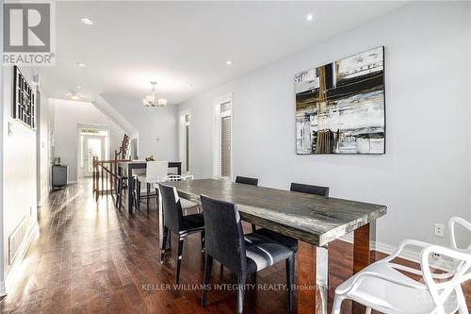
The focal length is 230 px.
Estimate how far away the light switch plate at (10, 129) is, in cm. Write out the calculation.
Endpoints: (10, 121), (10, 136)
Physical size ≈ 13.8 cm
Size in the image = 136 - 121 = 15 px
Distance from the camera = focal length * physical size / size in the image = 230 * 13.8 / 15 = 211.6 cm
